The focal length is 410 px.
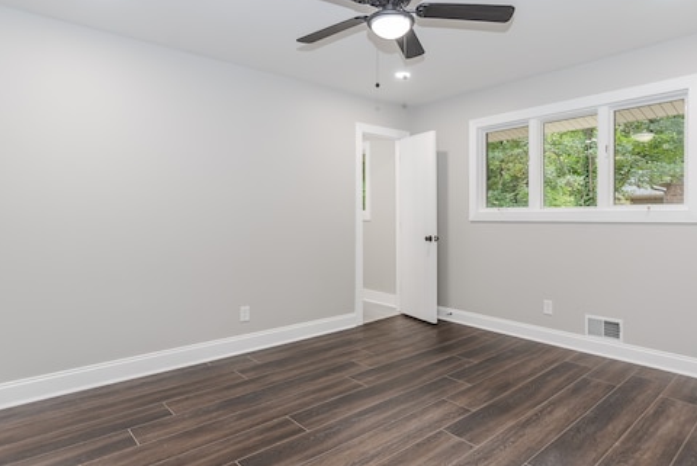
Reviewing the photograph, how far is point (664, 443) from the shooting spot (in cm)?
215

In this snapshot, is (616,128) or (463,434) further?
(616,128)

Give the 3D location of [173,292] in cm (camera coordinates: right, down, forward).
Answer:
(-142, 48, 360)

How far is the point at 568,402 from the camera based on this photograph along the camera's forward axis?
267 centimetres

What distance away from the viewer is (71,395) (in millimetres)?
3126

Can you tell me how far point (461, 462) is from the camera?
210 cm

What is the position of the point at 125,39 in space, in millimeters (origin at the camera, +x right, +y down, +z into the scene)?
(-1704, -1502, 3336)

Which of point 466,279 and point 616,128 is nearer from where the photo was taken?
point 616,128

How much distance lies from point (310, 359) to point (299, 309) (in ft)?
2.29

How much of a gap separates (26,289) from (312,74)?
2.84 metres

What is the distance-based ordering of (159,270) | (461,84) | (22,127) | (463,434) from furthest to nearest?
(461,84) → (159,270) → (22,127) → (463,434)

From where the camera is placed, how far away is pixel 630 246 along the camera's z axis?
3290 mm

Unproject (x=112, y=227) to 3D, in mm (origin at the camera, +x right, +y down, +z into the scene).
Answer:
(-1766, -52, 3330)

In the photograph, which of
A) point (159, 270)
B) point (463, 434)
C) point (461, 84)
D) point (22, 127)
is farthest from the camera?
point (461, 84)

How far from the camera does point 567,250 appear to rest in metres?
3.73

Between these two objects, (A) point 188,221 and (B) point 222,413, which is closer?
(B) point 222,413

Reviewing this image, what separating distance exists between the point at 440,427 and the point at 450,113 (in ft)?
11.5

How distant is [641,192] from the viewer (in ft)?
10.8

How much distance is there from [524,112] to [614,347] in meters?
2.36

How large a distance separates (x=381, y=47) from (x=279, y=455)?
9.55 ft

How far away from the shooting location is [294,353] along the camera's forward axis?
387 centimetres

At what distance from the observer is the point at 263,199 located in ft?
13.3

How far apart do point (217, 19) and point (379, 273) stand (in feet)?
12.8
